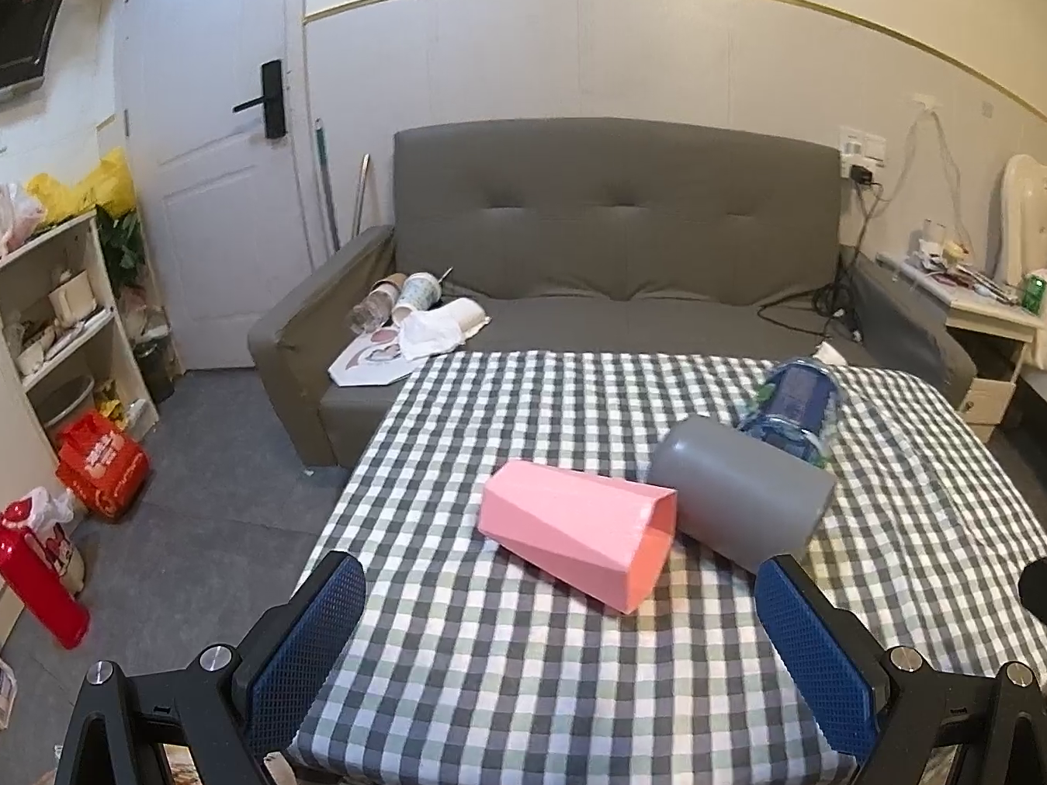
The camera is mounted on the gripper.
How much jaw opening does the pink faceted cup seen at (581, 531) require? Reply in plain English. Looks like 0.058 m.
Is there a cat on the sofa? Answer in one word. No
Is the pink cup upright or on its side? The pink cup is lying on its side.
How far into the scene is the grey sofa seen at (616, 240), counting from the camera? Reply in plain English. About 1.089 m from the camera.
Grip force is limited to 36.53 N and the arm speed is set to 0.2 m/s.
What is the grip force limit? 36.53 N
Estimate how far the checked tablecloth seen at (539, 667) lies from the grey sofa seen at (616, 240) in the physical scene. Reply in plain English. roughly 1.048 m
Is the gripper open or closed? It is open.
Distance of the grey round cup seen at (740, 500) relative to the pink faceted cup seen at (581, 531)? Reply in plain English. Estimated: 0.086 m.
